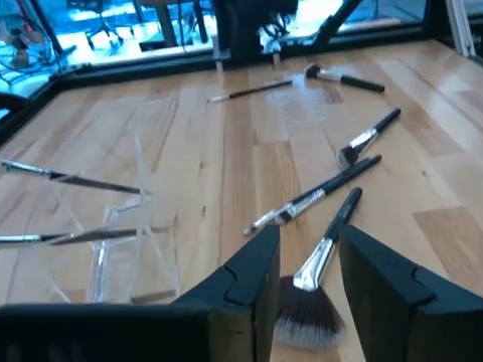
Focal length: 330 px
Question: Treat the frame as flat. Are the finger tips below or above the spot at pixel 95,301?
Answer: In the frame, the finger tips are above the spot at pixel 95,301.

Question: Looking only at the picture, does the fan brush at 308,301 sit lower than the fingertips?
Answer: Yes.

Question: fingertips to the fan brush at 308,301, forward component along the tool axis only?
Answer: About 85 mm along the axis.

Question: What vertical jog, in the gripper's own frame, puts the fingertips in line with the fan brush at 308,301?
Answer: Looks like 96 mm down.

